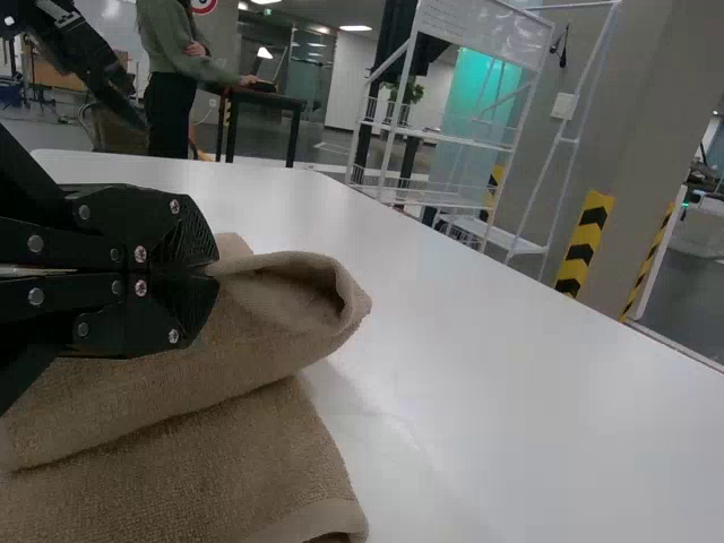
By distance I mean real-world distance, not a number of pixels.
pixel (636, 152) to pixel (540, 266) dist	0.70 meters
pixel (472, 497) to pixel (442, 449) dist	0.04 meters
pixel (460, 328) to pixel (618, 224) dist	2.18 meters
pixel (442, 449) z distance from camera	0.29 meters
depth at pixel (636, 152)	2.09 meters
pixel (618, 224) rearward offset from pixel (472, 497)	2.01 meters
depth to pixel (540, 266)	2.36 meters
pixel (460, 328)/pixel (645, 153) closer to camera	pixel (460, 328)
